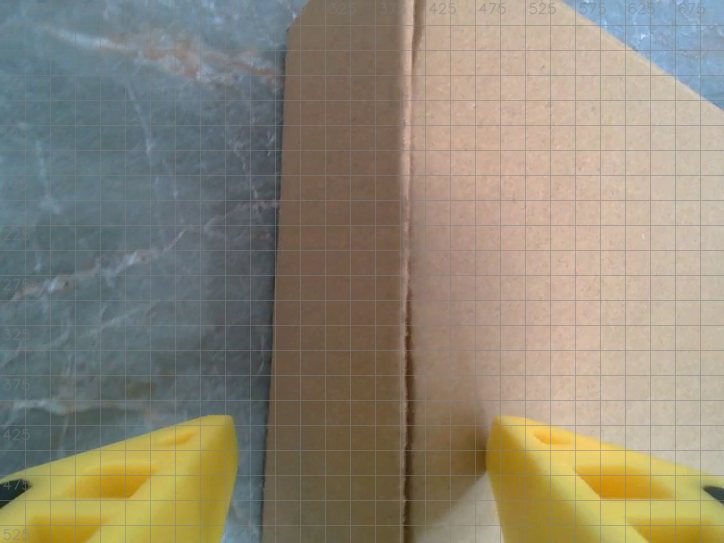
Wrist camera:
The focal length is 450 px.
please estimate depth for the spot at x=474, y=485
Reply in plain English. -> The spot at x=474, y=485 sits about 9.4 centimetres away.
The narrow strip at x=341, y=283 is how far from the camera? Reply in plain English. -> Around 9.8 centimetres.
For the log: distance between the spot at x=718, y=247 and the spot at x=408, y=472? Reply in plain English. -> Best guess: 15.1 centimetres.
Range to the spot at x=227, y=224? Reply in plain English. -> The spot at x=227, y=224 sits about 11.5 centimetres away.
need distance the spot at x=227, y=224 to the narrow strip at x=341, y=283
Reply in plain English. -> About 3.7 centimetres apart.
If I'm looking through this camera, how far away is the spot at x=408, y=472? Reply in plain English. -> Around 8.5 centimetres.
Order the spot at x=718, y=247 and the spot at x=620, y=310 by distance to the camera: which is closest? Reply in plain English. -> The spot at x=620, y=310.
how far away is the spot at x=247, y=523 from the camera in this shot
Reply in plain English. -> Approximately 11.7 centimetres.
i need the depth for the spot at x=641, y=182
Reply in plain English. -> Looks like 13.3 centimetres.
